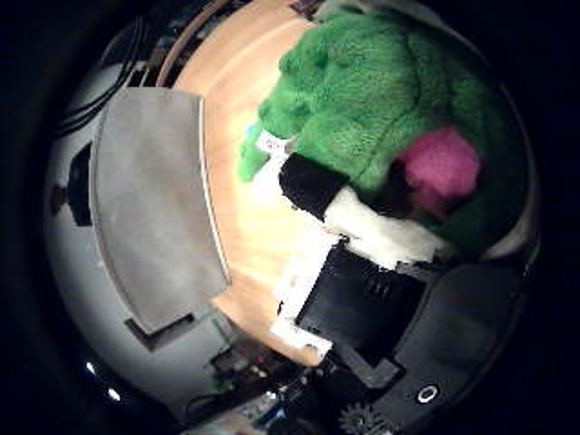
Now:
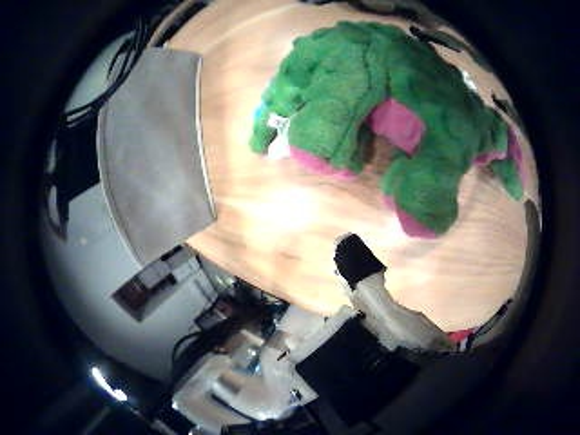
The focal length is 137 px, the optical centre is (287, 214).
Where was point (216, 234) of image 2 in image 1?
[231, 296]
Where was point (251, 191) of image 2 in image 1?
[269, 265]
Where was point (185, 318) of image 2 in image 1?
[201, 356]
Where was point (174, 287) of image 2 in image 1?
[191, 324]
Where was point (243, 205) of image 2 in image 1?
[262, 279]
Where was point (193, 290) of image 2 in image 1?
[210, 329]
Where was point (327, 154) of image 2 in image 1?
moved
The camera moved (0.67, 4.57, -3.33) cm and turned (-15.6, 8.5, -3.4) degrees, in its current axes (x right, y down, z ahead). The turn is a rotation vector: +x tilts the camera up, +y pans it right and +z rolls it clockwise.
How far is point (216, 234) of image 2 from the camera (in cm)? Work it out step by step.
Match in image 1: (231, 296)
Lens distortion: too large to triangulate
Depth ≈ 28.1 cm
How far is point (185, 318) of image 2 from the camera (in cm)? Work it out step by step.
Match in image 1: (201, 356)
Lens distortion: too large to triangulate
Depth ≈ 236.7 cm
